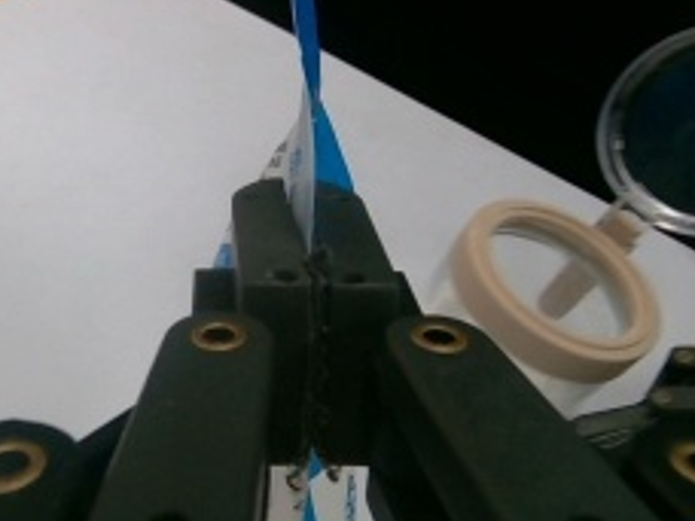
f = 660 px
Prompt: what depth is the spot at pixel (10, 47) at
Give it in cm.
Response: 38.4 centimetres

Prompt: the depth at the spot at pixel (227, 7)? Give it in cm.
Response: 50.6 centimetres

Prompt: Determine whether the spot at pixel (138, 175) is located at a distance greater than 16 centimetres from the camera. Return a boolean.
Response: True

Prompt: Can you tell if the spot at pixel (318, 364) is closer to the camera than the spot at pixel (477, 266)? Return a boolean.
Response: True

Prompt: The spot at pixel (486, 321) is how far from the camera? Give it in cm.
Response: 25.1 centimetres

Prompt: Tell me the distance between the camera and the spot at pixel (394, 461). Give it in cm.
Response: 8.2 centimetres

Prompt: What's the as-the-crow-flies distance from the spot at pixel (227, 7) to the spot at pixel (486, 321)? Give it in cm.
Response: 36.6 centimetres

